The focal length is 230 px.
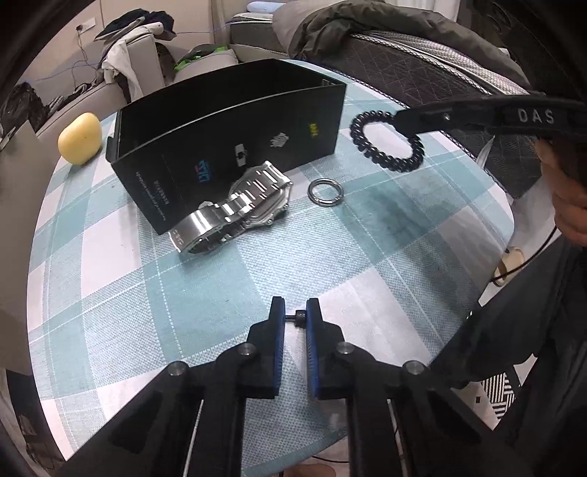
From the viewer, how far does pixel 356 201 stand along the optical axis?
171 mm

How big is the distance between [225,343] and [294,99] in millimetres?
160

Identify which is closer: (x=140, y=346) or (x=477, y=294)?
(x=140, y=346)

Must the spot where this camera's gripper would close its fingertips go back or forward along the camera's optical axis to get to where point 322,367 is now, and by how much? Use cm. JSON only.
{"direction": "back", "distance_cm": 5.8}

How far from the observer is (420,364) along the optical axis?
64 millimetres

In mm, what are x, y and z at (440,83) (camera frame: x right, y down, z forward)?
(378, -426, 363)

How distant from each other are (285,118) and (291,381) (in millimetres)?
165

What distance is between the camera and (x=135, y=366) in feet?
0.334

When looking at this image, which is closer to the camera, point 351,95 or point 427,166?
point 427,166

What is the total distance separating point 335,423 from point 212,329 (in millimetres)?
88

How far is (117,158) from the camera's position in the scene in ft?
0.291

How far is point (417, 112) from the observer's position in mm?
105

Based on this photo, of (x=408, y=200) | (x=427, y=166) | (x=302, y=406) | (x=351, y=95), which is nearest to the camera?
(x=302, y=406)

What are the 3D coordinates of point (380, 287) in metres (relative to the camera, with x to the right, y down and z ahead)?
(0.056, 0.024, 0.136)

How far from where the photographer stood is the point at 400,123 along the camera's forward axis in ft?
0.387

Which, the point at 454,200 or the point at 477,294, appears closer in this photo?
the point at 477,294

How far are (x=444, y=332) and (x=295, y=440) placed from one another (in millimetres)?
115

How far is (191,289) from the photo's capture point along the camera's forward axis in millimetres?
130

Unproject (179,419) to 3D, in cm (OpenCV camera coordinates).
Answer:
(-3.4, 5.1, 4.7)

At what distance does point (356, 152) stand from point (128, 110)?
0.754 ft

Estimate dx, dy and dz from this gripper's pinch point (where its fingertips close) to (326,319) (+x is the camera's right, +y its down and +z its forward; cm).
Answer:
(1.9, 0.5, -0.6)

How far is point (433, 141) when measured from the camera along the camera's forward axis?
0.775ft

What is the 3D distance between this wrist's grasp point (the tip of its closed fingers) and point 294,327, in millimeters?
12

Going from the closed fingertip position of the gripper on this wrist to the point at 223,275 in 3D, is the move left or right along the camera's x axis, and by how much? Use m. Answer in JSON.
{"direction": "left", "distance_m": 0.043}

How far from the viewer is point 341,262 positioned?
0.144 m

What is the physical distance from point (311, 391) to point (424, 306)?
9.0 centimetres

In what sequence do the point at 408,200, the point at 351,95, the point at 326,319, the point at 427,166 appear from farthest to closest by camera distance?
the point at 351,95, the point at 427,166, the point at 408,200, the point at 326,319
